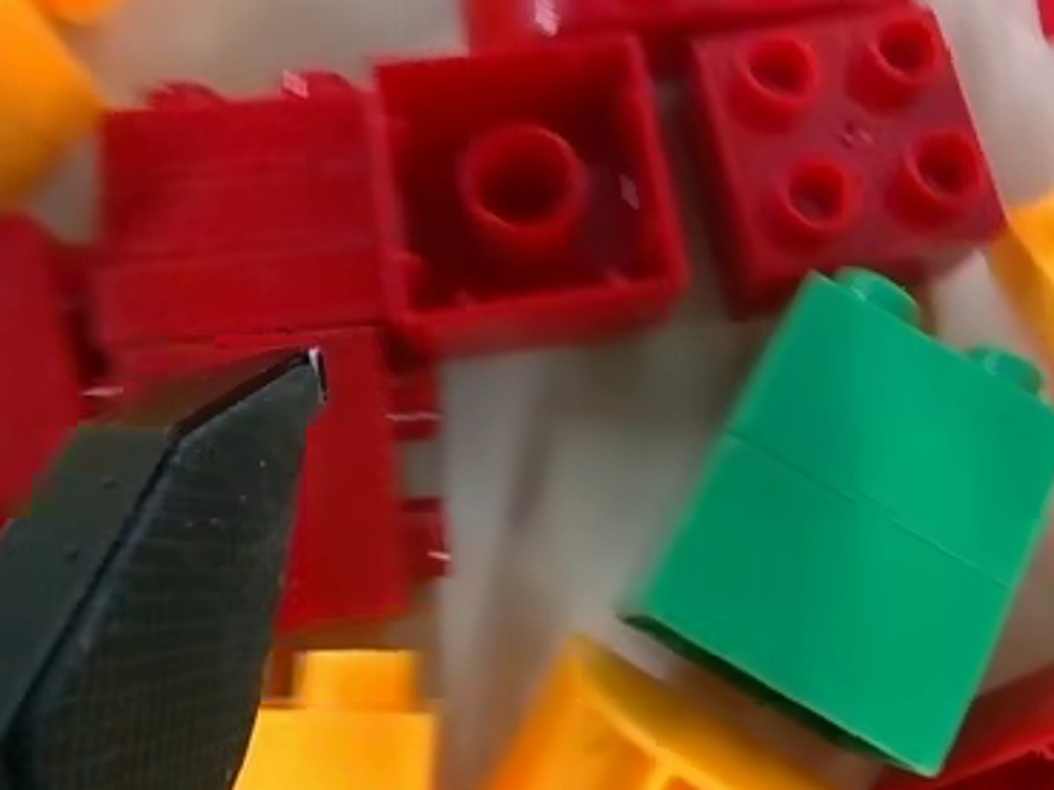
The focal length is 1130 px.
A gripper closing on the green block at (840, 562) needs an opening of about 32 mm.
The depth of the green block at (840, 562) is 107 mm.
